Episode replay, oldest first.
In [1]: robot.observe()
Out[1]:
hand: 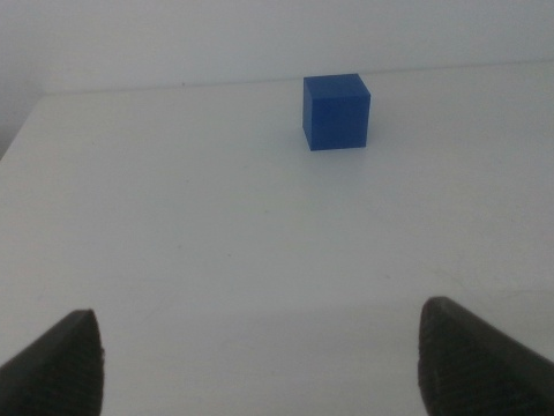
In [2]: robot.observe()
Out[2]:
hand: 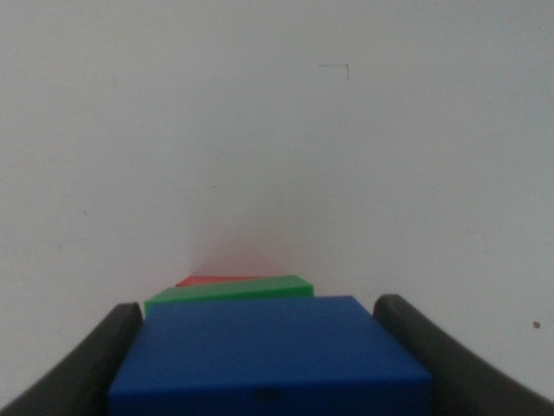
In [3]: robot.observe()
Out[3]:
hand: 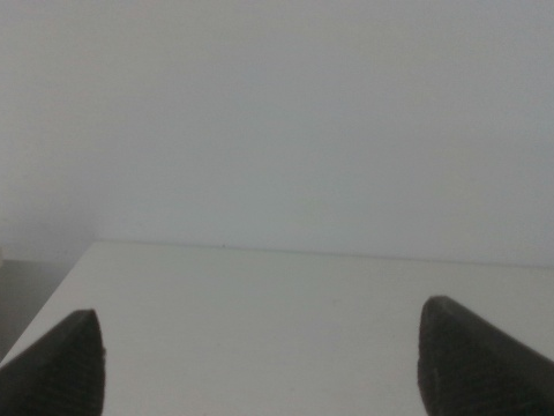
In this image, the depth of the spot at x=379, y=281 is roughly 607 mm.
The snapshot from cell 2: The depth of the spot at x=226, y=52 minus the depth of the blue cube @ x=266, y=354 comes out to 154 mm.
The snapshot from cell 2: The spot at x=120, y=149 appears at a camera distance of 248 mm.
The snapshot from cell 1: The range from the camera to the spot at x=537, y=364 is 88 mm.
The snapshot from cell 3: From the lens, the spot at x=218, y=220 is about 644 mm away.
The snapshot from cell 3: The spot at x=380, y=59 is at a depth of 591 mm.
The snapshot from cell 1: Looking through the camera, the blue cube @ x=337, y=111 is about 446 mm away.
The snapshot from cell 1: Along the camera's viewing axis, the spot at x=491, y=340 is 95 mm out.
